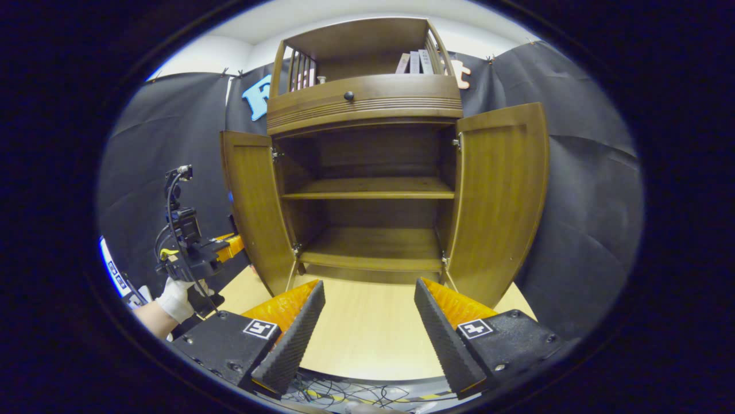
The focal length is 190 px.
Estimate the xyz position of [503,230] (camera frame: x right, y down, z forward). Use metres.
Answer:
(0.231, 0.037, 0.249)

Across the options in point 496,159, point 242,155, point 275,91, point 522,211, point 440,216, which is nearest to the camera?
point 522,211

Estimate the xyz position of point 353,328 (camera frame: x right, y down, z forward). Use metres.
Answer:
(-0.044, 0.389, 0.438)

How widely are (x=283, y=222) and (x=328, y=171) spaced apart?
35.5 centimetres

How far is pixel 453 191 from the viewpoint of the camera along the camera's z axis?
0.463 metres

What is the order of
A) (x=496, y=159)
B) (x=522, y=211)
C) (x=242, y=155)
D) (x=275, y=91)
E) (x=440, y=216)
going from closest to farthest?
1. (x=522, y=211)
2. (x=496, y=159)
3. (x=242, y=155)
4. (x=275, y=91)
5. (x=440, y=216)

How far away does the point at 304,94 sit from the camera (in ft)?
1.301

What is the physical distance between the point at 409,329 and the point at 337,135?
85.2 centimetres

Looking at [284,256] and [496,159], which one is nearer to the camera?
[496,159]

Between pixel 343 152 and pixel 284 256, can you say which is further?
pixel 343 152

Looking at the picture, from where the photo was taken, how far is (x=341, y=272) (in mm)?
714

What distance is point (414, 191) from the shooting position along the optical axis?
0.480 metres

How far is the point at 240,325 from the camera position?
0.060m

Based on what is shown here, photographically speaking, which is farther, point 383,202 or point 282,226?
point 383,202

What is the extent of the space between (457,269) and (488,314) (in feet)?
1.469

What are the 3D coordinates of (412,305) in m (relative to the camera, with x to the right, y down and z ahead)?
(0.145, 0.350, 0.517)

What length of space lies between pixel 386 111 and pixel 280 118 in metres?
0.304

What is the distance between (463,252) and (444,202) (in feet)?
0.804

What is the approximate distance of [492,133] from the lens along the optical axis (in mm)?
243

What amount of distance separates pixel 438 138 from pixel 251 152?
63.4 centimetres

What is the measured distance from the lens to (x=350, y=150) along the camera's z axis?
73.9cm

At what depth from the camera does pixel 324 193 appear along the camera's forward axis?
1.698 ft

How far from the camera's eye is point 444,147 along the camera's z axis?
0.554 meters
